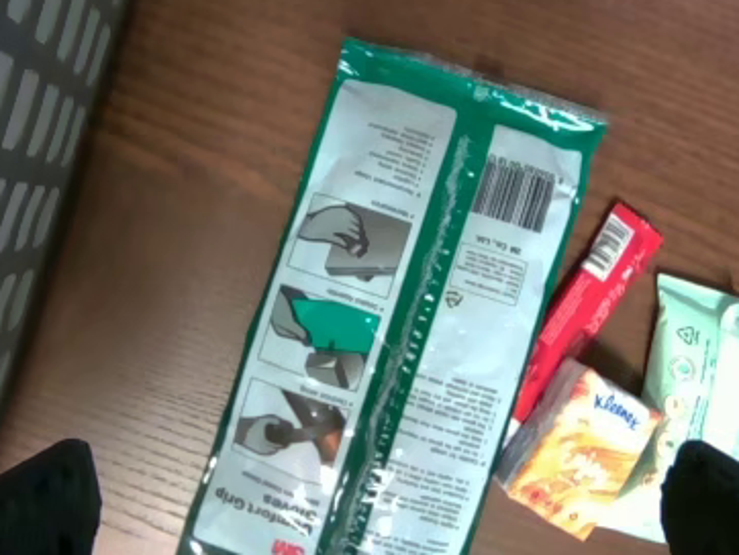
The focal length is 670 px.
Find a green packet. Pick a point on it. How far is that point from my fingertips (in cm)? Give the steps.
Where the fingertips would meet: pixel (371, 476), depth ≈ 9.5 cm
Green packet: pixel (405, 323), depth ≈ 32.2 cm
Ahead = object depth − fingertip depth = 32.2 − 9.5 = 22.7 cm
Right of the fingertips ≈ 1.4 cm
Down from the fingertips ≈ 0.6 cm
Distance = √(ahead² + right² + down²) = √(22.7² + 1.4² + 0.6²) = 22.8 cm
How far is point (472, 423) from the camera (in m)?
0.323
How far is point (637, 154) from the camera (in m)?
0.354
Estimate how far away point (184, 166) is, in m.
0.333
